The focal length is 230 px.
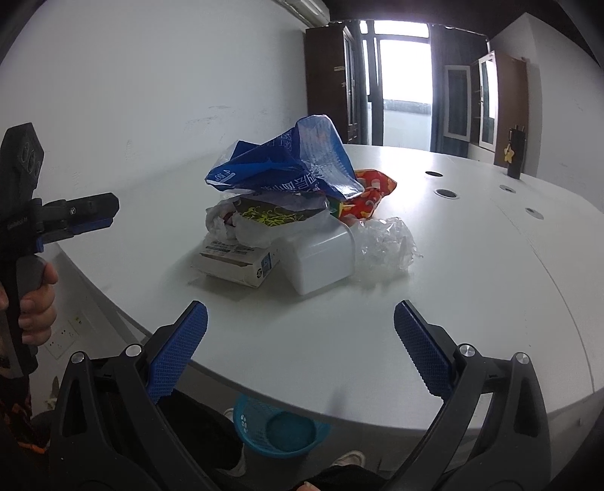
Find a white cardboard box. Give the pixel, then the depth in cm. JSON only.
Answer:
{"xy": [236, 264], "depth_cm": 21.4}

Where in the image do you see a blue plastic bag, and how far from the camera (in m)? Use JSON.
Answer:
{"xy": [291, 162], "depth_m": 0.190}

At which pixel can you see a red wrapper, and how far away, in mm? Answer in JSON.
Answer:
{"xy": [372, 193], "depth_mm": 320}

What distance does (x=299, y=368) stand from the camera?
0.497 feet

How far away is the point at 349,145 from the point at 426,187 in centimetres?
64.1

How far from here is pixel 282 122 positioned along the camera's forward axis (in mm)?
1793

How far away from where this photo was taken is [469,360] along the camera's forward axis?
5.5 centimetres

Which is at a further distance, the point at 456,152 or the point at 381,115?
the point at 381,115

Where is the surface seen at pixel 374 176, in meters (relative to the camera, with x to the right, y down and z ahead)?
(0.110, -0.092, 0.324)

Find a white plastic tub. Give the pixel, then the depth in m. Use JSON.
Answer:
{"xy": [321, 261], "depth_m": 0.203}

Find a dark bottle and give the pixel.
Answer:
(515, 157)

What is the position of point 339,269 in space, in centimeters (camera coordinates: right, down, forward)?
(3.7, 3.0, 21.8)

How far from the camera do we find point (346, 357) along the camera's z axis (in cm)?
15.7

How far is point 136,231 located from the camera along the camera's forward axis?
377 mm

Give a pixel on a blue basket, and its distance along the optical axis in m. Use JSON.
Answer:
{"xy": [279, 427], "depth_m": 0.638}

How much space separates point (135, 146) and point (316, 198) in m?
0.943

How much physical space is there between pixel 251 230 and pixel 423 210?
31.6cm

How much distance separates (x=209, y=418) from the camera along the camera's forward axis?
14.99 inches

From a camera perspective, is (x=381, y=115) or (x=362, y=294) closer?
(x=362, y=294)

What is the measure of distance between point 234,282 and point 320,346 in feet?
0.389

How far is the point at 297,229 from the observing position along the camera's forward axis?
0.666ft

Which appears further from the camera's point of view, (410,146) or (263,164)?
(410,146)

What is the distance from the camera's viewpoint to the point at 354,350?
0.162 metres
